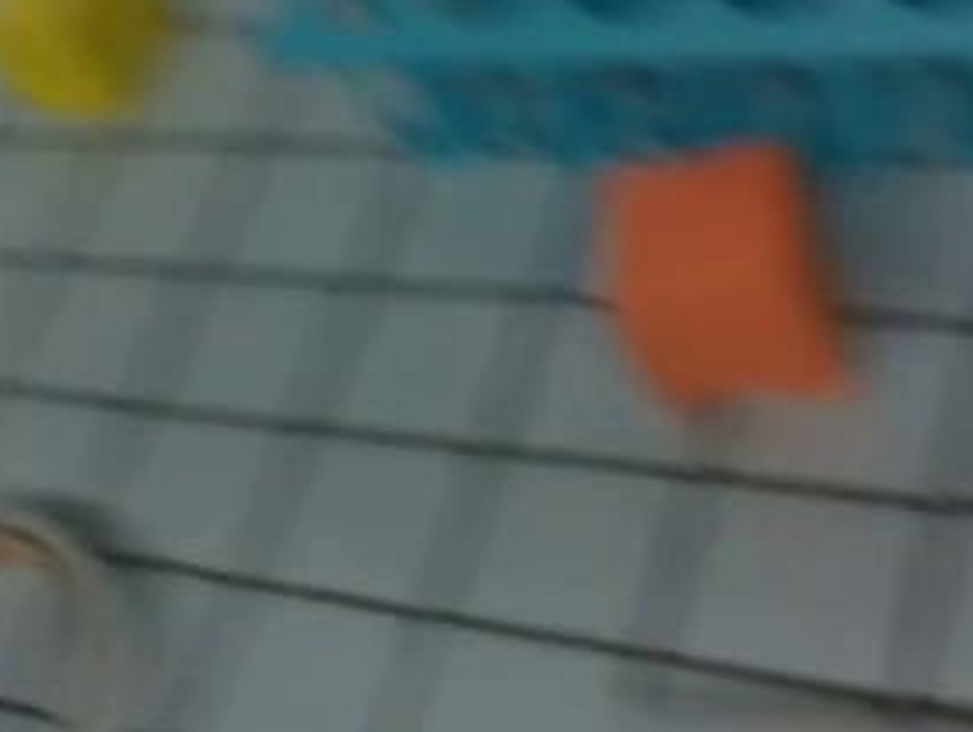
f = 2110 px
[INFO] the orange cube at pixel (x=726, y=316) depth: 39 centimetres
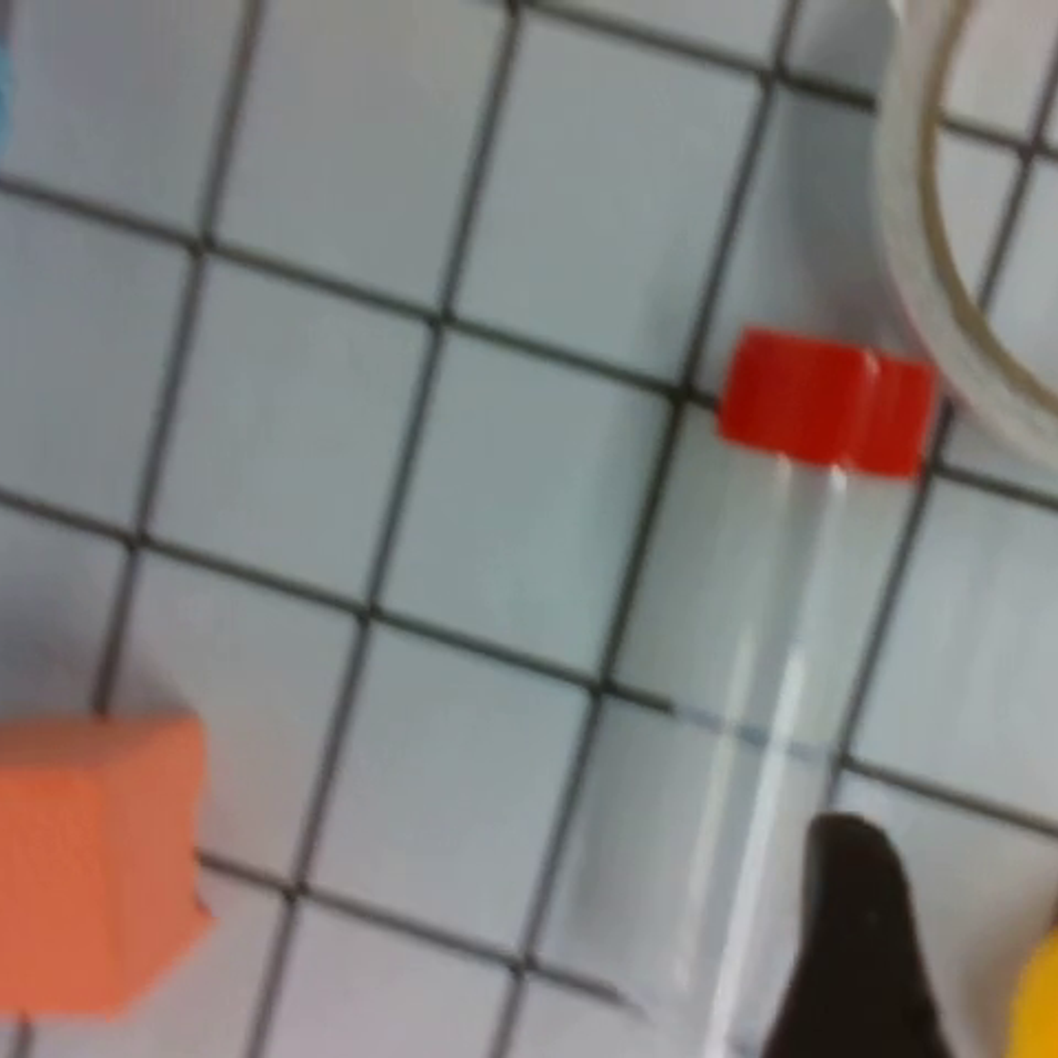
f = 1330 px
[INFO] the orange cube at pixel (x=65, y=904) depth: 19 centimetres
